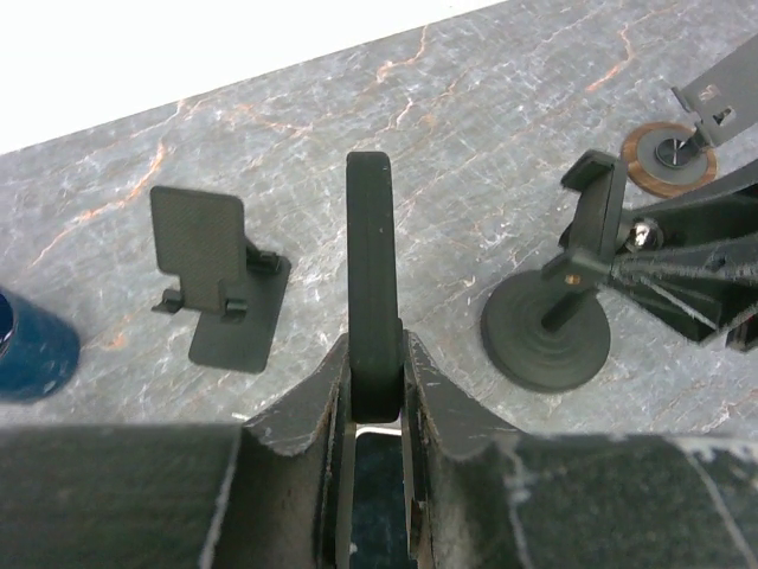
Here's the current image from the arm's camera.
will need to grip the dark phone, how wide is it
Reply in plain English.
I'd estimate 1.1 centimetres.
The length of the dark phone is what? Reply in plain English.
around 6.6 centimetres
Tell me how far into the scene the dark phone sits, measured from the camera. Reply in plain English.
Close to 11.0 centimetres.
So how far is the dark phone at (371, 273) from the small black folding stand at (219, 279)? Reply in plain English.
Approximately 26.0 centimetres.
